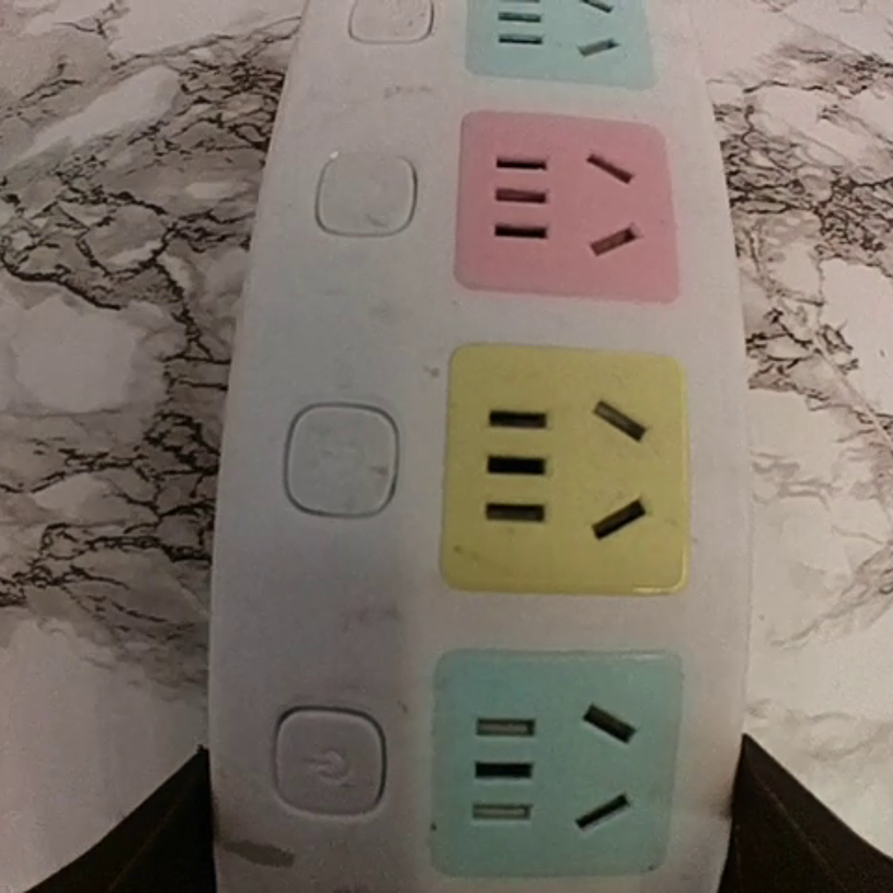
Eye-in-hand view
### From this view, does the yellow cube socket at pixel (566,464) appear narrower than 7 cm?
Yes.

### In image coordinates, must the yellow cube socket at pixel (566,464) move up or down to reach the blue cube socket at pixel (553,743)?
Down.

